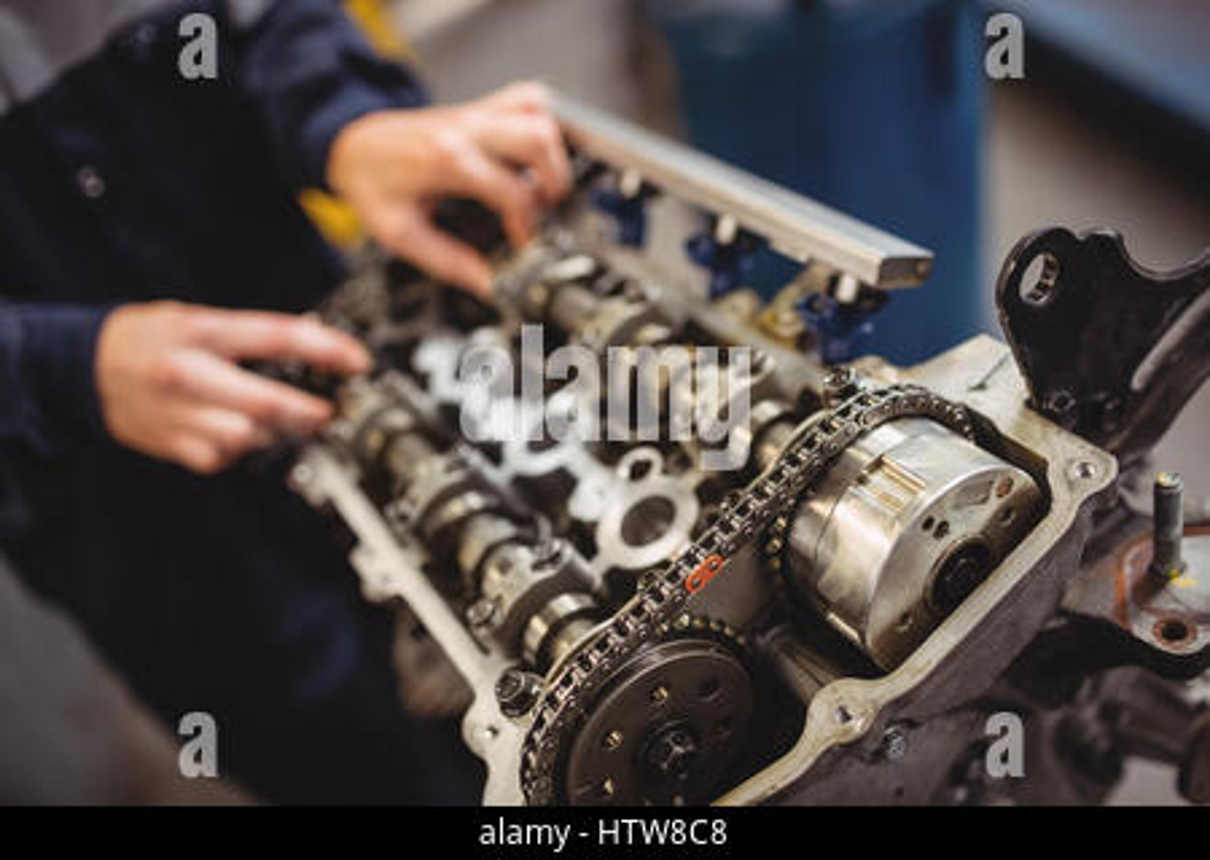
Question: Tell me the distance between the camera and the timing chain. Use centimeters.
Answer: roughly 66.4 cm

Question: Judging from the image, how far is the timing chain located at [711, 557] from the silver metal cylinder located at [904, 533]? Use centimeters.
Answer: roughly 8.7 cm

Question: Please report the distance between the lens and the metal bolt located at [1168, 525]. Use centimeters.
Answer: roughly 67.2 cm

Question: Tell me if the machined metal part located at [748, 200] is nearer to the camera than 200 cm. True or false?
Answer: true

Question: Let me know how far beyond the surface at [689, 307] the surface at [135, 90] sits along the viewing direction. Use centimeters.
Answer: roughly 22.1 cm

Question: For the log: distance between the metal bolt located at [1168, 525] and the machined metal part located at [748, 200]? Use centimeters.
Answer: roughly 30.2 cm

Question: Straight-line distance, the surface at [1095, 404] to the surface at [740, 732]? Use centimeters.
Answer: roughly 22.8 cm

